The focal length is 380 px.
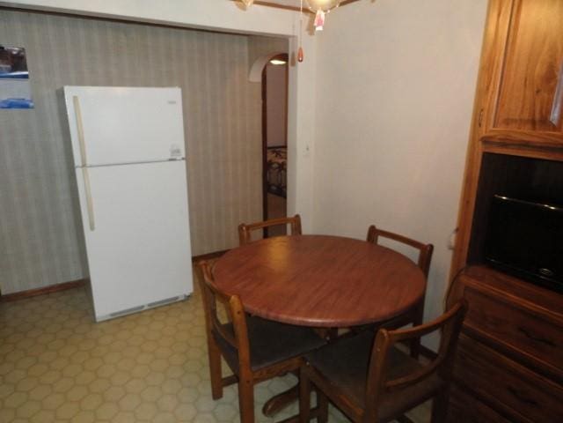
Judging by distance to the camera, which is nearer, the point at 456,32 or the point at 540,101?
the point at 540,101

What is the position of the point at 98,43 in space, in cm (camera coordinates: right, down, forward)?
(-149, -136, 309)

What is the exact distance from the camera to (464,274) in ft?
5.39

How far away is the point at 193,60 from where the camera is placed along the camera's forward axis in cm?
349

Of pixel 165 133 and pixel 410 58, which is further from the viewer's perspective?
pixel 165 133

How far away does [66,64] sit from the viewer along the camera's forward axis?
9.87 feet

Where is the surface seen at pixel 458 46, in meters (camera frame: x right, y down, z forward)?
(0.94, -0.88, 2.01)

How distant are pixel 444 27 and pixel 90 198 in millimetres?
2435

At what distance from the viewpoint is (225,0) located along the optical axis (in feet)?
8.52

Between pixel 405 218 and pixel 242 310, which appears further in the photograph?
pixel 405 218

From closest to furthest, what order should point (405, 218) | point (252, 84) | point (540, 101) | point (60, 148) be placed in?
point (540, 101) → point (405, 218) → point (60, 148) → point (252, 84)

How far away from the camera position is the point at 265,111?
4.02 meters

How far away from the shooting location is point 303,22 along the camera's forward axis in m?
2.94

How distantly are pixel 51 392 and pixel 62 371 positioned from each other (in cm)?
18

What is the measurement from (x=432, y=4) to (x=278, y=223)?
1.57 metres

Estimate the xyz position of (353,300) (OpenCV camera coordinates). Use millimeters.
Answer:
(303, 377, 1603)

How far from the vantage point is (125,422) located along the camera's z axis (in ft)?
6.44

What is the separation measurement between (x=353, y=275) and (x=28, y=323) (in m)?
2.50

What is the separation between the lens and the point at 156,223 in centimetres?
289

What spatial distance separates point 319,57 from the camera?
2.99m

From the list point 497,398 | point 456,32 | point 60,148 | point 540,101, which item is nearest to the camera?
point 540,101

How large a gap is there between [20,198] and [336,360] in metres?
2.82

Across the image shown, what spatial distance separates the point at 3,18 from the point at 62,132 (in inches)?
33.9
